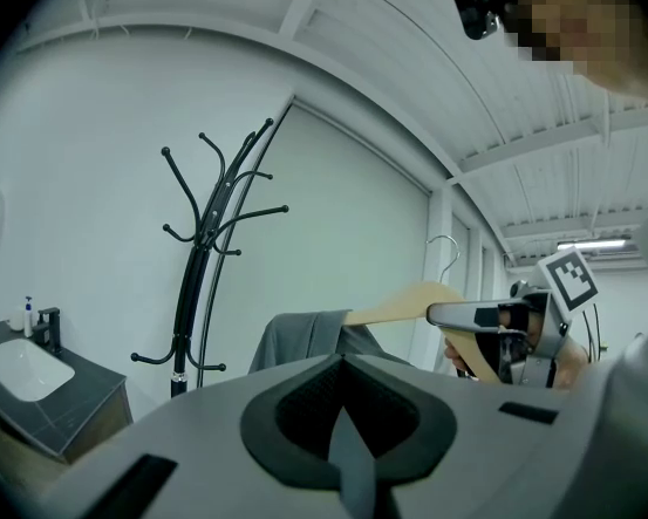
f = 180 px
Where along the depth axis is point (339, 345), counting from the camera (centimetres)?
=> roughly 23.2cm
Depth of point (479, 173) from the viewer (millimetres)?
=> roughly 1287mm
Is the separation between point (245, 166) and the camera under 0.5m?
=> no
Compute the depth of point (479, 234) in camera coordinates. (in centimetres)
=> roughly 189.3cm
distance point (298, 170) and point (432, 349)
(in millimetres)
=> roughly 1735mm
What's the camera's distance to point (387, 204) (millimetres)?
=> roughly 1344mm
